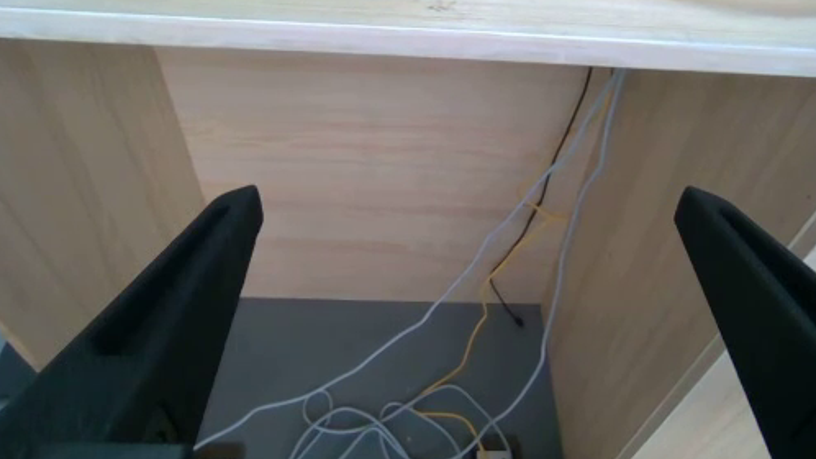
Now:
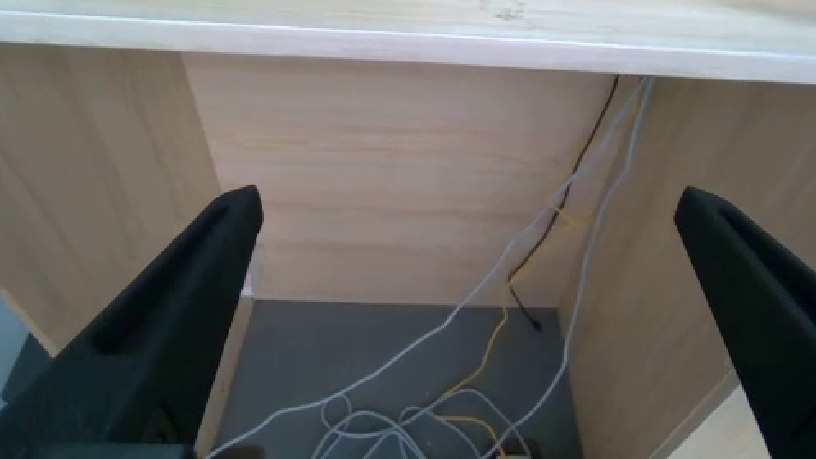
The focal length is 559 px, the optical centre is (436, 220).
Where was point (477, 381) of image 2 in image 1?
[458, 377]
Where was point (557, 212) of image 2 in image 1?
[536, 209]
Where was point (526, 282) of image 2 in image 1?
[507, 279]
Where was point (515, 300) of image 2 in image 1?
[497, 297]
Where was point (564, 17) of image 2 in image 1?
[498, 8]
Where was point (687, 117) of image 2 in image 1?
[655, 112]
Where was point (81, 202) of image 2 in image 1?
[46, 197]
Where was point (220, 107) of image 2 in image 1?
[195, 104]
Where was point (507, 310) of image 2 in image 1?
[487, 307]
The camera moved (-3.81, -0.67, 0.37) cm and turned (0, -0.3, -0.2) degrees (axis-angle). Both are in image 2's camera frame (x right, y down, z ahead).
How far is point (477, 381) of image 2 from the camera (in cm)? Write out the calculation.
Same point in image 1: (458, 377)
Lens distortion: small
Without the rotation = (458, 377) rotated by (0, 0.3, 0.2) degrees = (460, 377)
Disparity in x = 460 - 477 = -17 px
Pixels from centre = 460 - 436 = 24 px
Depth = (focal length * move right - pixels from centre * move ahead) / disparity = (559 * (-3.81) - 24 * 0.37) / (-17) = (-2129.79 - 8.88) / (-17) = -2138.67 / (-17) = 125.8 cm
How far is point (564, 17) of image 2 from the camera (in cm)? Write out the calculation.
Same point in image 1: (498, 8)
Lens distortion: small
Without the rotation = (498, 8) rotated by (0, 0.3, 0.2) degrees = (502, 8)
Disparity in x = 502 - 564 = -62 px
Pixels from centre = 502 - 436 = 66 px
Depth = (focal length * move right - pixels from centre * move ahead) / disparity = (559 * (-3.81) - 66 * 0.37) / (-62) = (-2129.79 - 24.42) / (-62) = -2154.21 / (-62) = 34.7 cm
